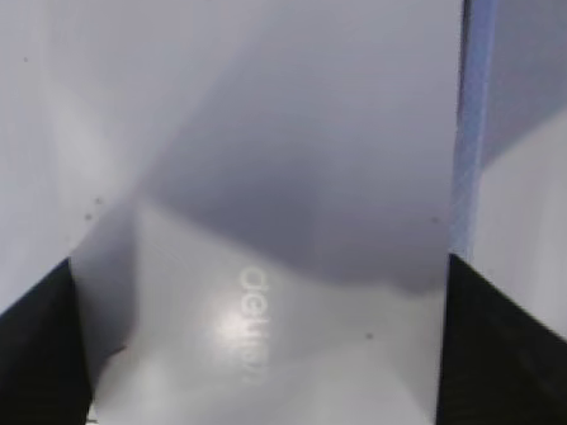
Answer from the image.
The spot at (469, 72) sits 0.120 meters from the camera.
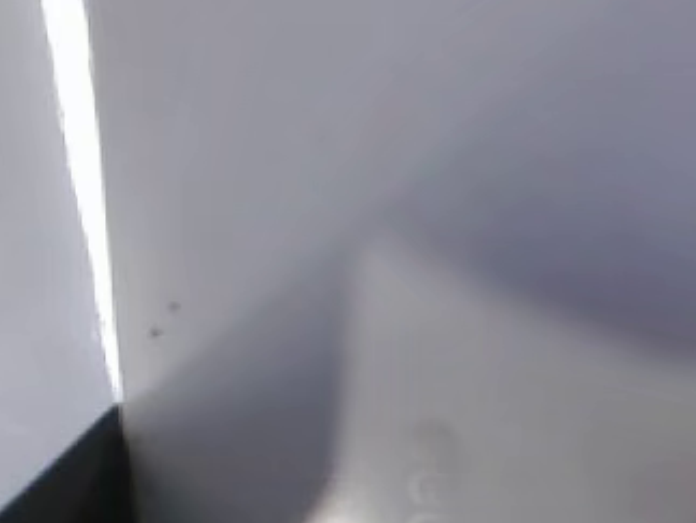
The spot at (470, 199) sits 0.091 meters from the camera.
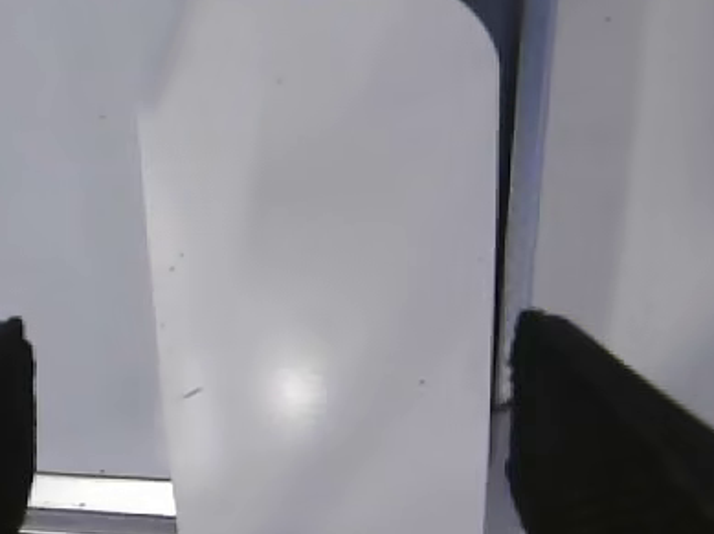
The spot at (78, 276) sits 0.197 meters from the camera.
